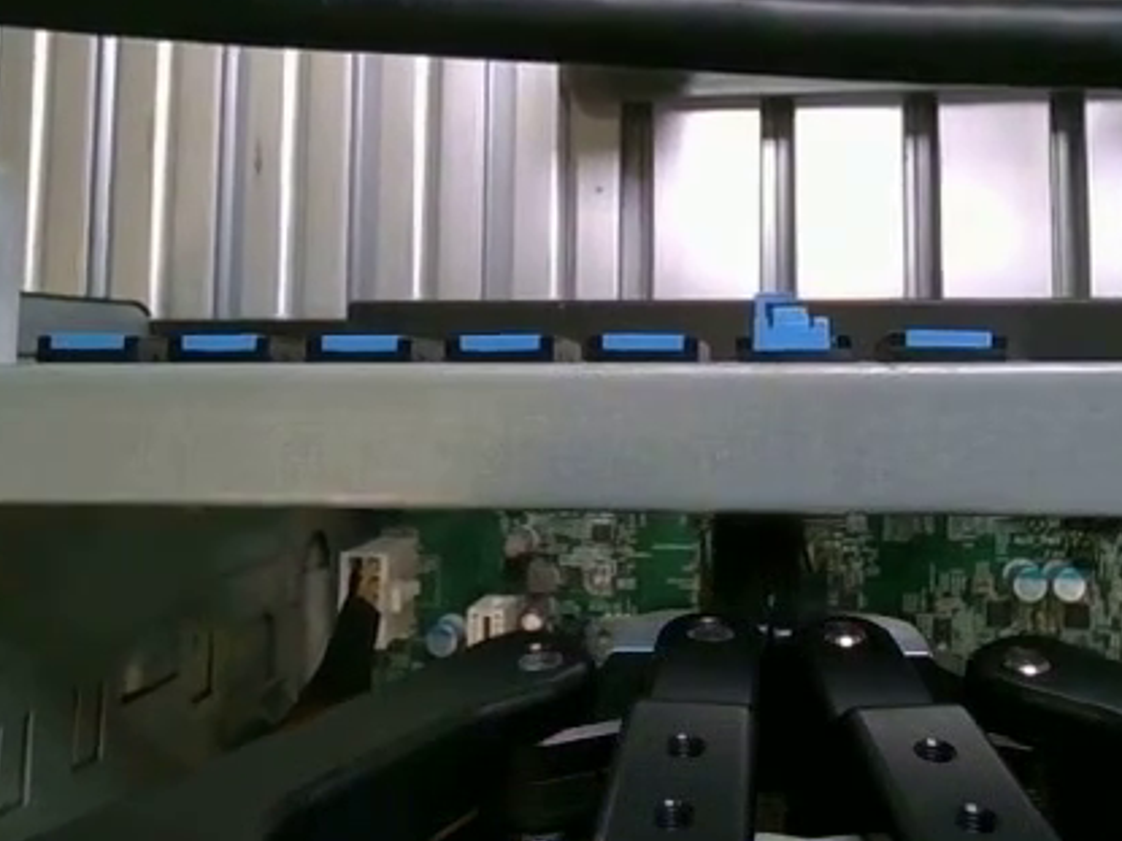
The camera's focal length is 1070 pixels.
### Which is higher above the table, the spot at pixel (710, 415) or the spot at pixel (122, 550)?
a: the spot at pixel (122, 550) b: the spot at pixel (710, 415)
b: the spot at pixel (710, 415)

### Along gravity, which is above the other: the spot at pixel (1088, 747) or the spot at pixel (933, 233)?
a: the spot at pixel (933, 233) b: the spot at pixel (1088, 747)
b: the spot at pixel (1088, 747)

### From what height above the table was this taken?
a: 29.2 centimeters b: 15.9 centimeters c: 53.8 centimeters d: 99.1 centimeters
a: 29.2 centimeters

